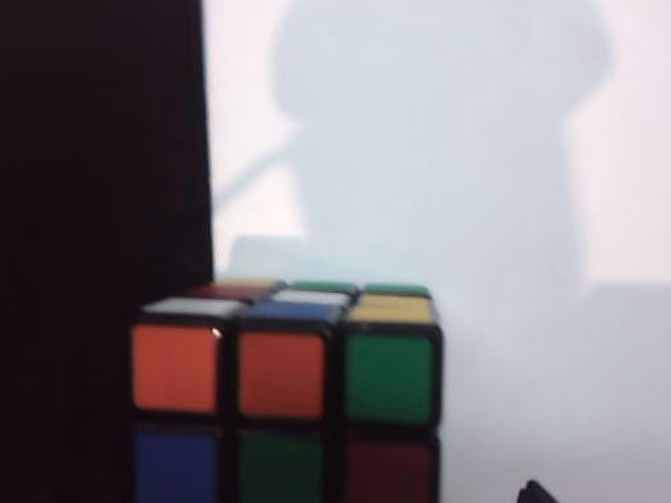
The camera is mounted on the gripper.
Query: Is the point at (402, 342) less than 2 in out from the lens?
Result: No
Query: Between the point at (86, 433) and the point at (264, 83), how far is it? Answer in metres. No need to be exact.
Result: 0.11 m
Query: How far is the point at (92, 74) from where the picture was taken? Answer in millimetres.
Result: 160 mm
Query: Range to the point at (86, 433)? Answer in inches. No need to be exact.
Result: 7 in
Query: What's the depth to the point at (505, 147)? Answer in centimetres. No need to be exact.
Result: 15 cm
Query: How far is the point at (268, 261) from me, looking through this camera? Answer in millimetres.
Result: 162 mm
